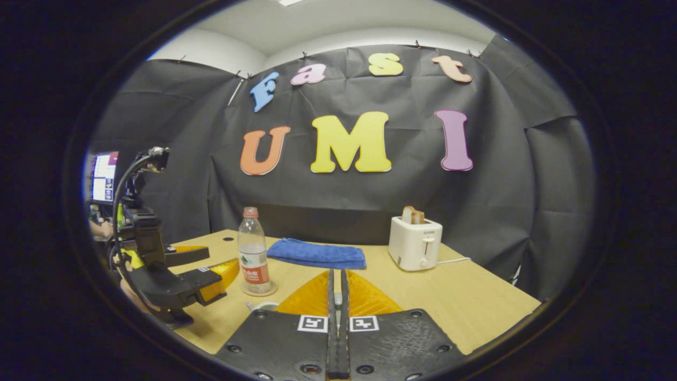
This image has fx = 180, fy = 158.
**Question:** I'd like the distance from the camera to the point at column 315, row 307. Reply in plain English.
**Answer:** The point at column 315, row 307 appears at a camera distance of 7.7 centimetres.

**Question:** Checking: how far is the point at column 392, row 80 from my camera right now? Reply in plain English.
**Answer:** From where the picture was taken, the point at column 392, row 80 is about 68.7 centimetres away.

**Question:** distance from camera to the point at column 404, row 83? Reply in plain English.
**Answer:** The z-distance from the camera to the point at column 404, row 83 is 66.6 centimetres.

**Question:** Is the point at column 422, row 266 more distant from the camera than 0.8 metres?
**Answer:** no

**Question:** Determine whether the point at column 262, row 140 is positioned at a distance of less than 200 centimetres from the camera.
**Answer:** yes

